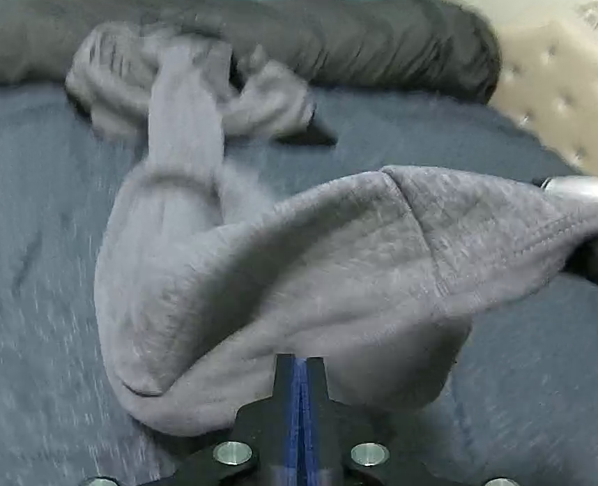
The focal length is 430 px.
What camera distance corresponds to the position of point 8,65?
2.163ft

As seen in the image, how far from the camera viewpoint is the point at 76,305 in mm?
366

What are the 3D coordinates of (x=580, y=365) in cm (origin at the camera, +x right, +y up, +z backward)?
(34.1, -14.6, -42.3)

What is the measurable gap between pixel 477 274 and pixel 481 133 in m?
0.912

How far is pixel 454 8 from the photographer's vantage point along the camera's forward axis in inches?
39.39

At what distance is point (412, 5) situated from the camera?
1.018 metres

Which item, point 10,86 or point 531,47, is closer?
point 10,86

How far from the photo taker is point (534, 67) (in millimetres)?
926

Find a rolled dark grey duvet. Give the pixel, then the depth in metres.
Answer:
(366, 43), 0.956 metres

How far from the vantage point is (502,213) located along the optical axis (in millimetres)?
159

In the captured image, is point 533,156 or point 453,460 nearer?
point 453,460

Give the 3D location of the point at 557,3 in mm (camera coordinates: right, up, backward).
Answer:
(652, 611, -817)

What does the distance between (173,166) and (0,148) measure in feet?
1.062

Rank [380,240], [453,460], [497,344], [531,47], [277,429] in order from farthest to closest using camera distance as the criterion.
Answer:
1. [531,47]
2. [497,344]
3. [453,460]
4. [380,240]
5. [277,429]

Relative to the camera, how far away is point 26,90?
2.277 feet

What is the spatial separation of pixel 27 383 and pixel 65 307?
9.0 cm

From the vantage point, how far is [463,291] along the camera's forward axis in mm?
157

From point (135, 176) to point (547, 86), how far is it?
0.977 m
